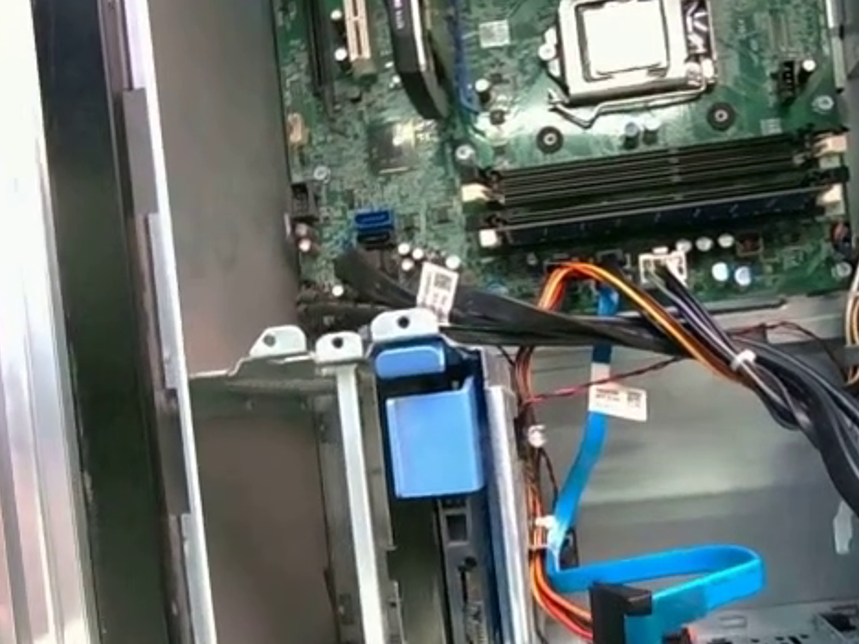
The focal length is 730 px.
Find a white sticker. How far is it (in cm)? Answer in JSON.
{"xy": [621, 402], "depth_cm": 28.0}
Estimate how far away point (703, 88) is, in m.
0.31
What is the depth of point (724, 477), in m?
0.33
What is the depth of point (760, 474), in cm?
33.3
